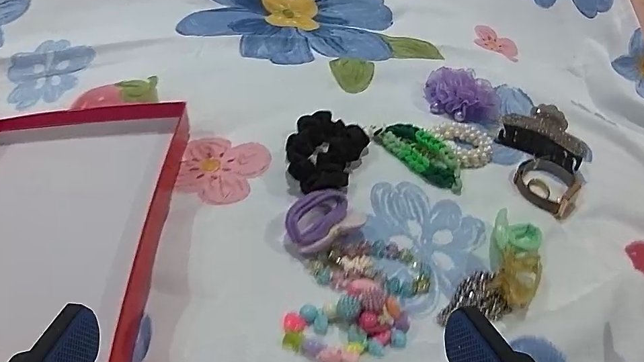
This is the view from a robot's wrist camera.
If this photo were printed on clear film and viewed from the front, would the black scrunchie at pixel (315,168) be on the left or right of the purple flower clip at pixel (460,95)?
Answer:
Left.
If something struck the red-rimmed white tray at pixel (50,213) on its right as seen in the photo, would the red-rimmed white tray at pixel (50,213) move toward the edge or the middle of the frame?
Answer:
The edge.
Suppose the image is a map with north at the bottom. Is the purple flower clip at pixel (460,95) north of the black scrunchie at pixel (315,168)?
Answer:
No.
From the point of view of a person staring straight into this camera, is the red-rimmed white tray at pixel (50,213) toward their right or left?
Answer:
Right.
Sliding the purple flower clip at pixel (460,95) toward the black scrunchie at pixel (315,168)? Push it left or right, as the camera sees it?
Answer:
Left.
